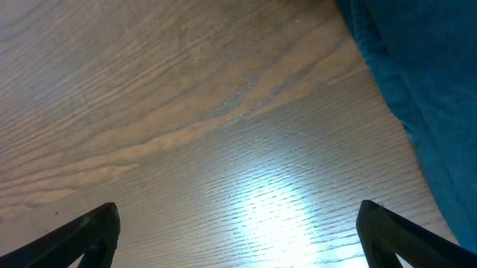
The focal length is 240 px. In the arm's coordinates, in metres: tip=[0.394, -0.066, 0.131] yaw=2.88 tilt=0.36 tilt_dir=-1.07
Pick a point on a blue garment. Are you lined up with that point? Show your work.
Blue garment: pixel (414, 36)
Spot straight below the gripper: (274, 145)
Error right in the picture ≈ 0.099 m
Error up in the picture ≈ 0.090 m
Picture right, in the arm's axes = (cos(yaw), sin(yaw)) = (cos(2.88), sin(2.88)) = (-0.966, 0.259)
Picture up, in the arm's axes = (-sin(yaw), cos(yaw)) = (-0.259, -0.966)
Move = error right × picture right + error up × picture up = 0.099 × (-0.966, 0.259) + 0.090 × (-0.259, -0.966) = (-0.119, -0.061) m
Target = tip + move = (0.394, -0.066) + (-0.119, -0.061) = (0.275, -0.127) m
Distance to move = √((-0.119)² + (-0.061)²) = 0.134 m
Lined up (within 0.02 m)? 0.134 ≥ 0.02, so no
